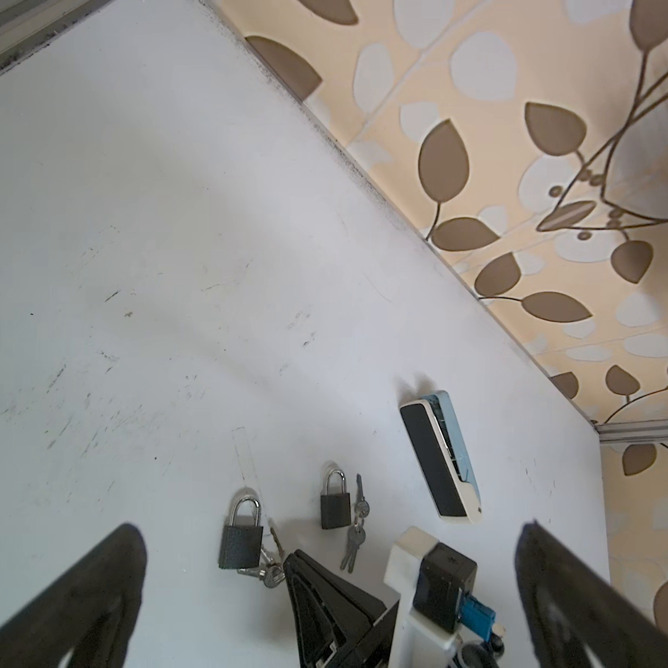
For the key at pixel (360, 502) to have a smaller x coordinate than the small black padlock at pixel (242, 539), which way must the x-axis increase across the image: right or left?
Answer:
left
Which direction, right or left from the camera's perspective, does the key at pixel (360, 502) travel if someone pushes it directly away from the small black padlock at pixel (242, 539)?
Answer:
right
